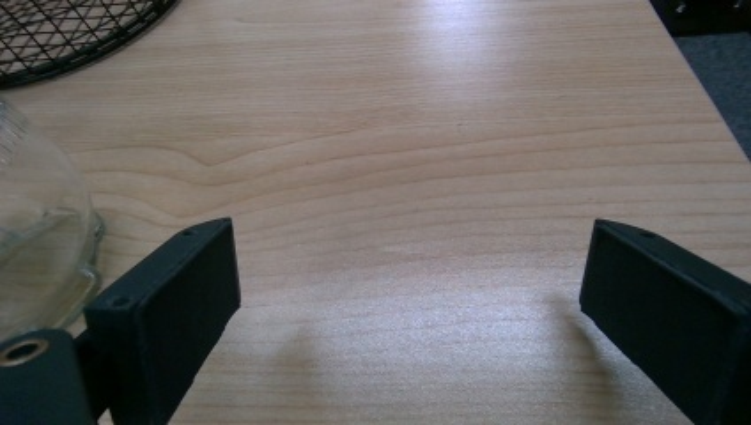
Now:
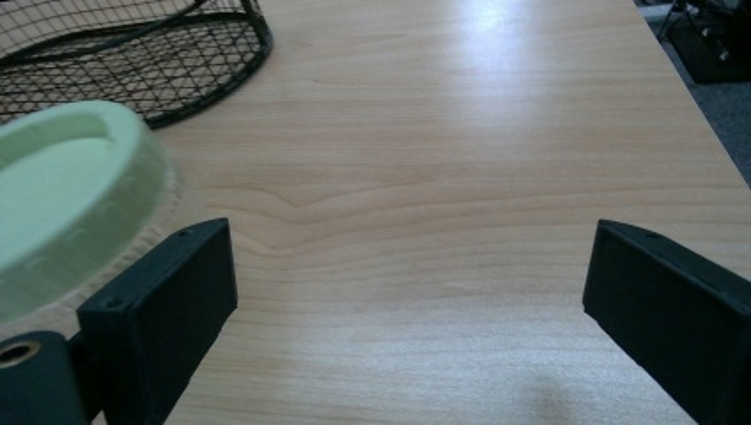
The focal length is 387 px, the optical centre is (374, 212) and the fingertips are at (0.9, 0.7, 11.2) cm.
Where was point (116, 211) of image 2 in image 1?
out of view
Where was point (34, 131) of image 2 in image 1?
out of view
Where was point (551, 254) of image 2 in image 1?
[506, 207]
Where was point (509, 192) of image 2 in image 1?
[457, 137]
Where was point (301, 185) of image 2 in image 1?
[216, 140]
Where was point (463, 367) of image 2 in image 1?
[401, 348]
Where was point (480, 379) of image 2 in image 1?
[423, 361]
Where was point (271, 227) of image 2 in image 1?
[178, 192]
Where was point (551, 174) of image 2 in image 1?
[506, 115]
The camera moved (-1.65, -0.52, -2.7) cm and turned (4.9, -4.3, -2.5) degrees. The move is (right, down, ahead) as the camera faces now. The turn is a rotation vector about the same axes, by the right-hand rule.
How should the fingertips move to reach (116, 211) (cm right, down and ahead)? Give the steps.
In image 1: out of view, so can't triangulate
Estimated depth ≈ 10.4 cm
Right of the camera = (x - centre x) × depth / focal length = (116 - 374) × 10.4 / 387 = -6.9 cm
Down from the camera = (y - centre y) × depth / focal length = (211 - 212) × 10.4 / 387 = 0.0 cm
From the fingertips = (right, down, depth) - fingertips = (-6.9, 0.0, 10.4) - (0.9, 0.7, 11.2) = (-7.8, -0.7, -0.8) cm
Between the fingers? no
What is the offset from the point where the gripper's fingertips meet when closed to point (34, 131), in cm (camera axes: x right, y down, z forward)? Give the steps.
In image 1: out of view, so can't triangulate
Estimated depth ≈ 13.6 cm
Right of the camera ≈ -12.1 cm
Down from the camera ≈ -2.9 cm
From the fingertips = (right, down, depth) - fingertips = (-12.1, -2.9, 13.6) - (0.9, 0.7, 11.2) = (-13.0, -3.6, 2.4) cm
Between the fingers? no
